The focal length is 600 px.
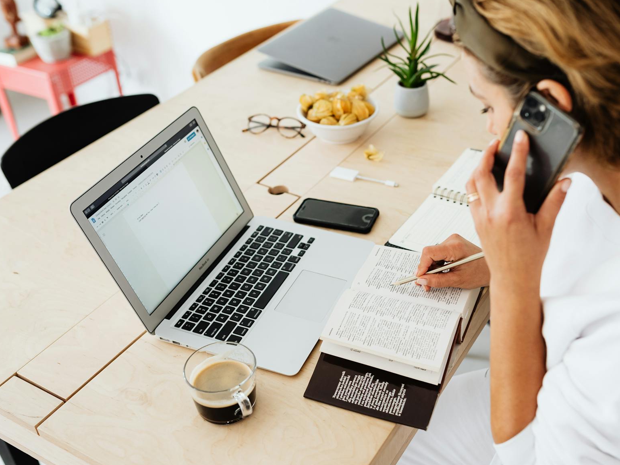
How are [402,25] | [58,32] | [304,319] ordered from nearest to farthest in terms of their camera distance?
[304,319], [402,25], [58,32]

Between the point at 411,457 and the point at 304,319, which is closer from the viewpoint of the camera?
the point at 304,319

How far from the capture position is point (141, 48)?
3348 millimetres

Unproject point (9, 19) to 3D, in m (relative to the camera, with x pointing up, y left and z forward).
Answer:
(1.06, 1.49, 3.10)

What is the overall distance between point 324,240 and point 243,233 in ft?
0.54

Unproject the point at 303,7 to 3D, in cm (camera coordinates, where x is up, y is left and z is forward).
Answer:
(105, 3, 284)

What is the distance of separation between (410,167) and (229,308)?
581 mm

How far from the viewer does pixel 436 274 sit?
3.24ft

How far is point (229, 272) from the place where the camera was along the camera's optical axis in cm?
112

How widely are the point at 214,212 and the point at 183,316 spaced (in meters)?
0.22

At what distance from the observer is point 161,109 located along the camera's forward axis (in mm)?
1711

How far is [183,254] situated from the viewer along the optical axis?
42.0 inches

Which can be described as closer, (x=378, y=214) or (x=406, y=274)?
(x=406, y=274)

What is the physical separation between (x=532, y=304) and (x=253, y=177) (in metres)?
0.78

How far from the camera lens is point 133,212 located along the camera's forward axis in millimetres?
994

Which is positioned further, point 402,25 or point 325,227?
point 402,25

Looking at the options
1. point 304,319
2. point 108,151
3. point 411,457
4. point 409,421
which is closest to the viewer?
point 409,421

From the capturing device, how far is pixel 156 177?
41.1 inches

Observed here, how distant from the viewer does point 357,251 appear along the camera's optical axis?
1147mm

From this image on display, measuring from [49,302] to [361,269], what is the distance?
57cm

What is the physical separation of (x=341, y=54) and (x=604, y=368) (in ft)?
4.51

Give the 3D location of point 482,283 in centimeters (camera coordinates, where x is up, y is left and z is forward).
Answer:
(-9, -29, 100)

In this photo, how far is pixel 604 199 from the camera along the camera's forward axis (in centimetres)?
78
